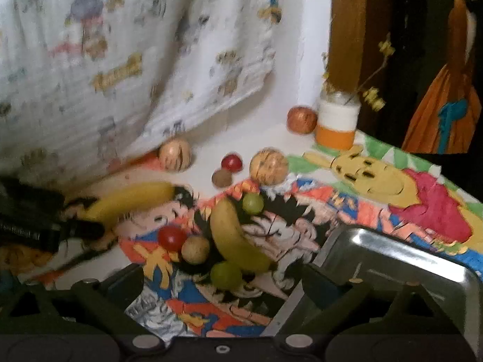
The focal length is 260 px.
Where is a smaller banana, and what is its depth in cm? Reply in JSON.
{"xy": [235, 238], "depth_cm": 24.4}
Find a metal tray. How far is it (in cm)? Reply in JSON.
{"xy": [405, 266], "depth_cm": 23.0}
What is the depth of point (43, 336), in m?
0.05
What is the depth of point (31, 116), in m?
0.22
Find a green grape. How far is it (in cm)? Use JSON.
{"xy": [226, 274], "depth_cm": 22.4}
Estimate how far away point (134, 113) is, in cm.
31.8
